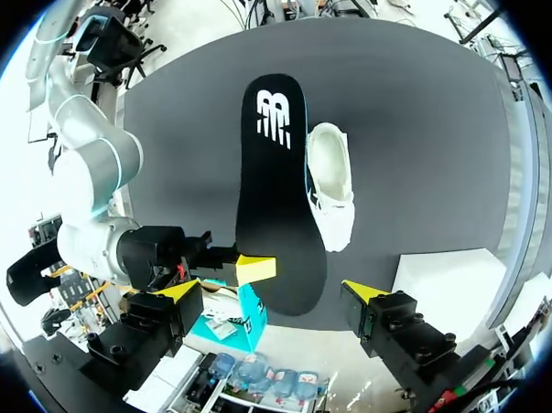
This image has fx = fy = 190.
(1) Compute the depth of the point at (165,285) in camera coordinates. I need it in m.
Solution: 0.14
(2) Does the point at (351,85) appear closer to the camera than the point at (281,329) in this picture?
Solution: yes
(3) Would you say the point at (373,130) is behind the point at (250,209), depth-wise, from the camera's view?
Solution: yes
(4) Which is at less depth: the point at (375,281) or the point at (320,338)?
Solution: point at (375,281)
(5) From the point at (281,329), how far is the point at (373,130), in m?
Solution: 1.90
